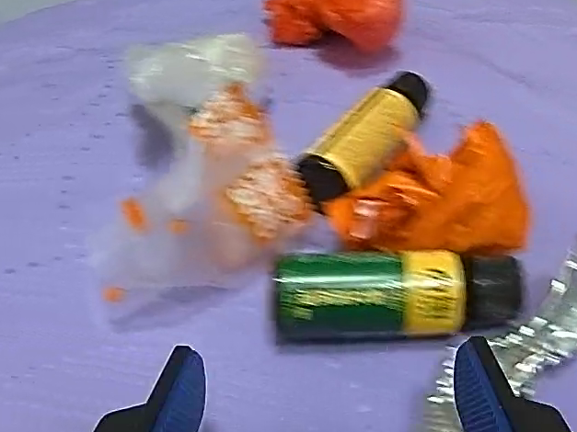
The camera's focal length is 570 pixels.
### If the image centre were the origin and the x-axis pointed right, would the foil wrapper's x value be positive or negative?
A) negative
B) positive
B)

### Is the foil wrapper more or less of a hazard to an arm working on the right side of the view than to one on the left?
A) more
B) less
A)

